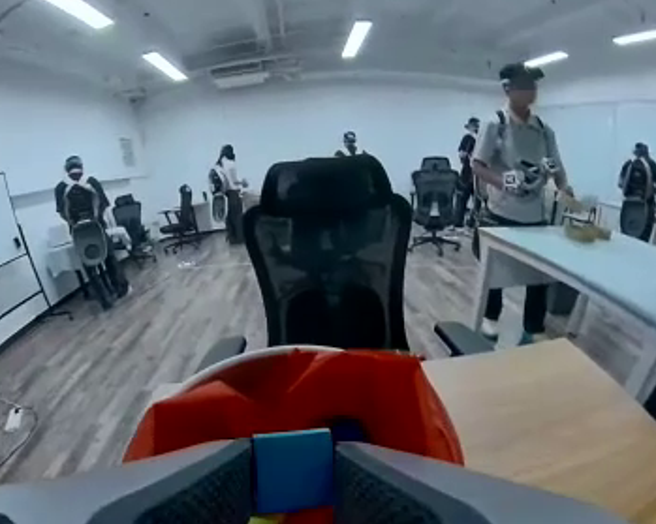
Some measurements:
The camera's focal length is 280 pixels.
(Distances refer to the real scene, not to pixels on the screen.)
Straight-line distance, point (x=499, y=239) to point (x=234, y=329): 1.86m.
From where the picture was taken, point (x=546, y=192) is about 1.42m away.
The camera sees point (x=499, y=239) at a depth of 1.26m.
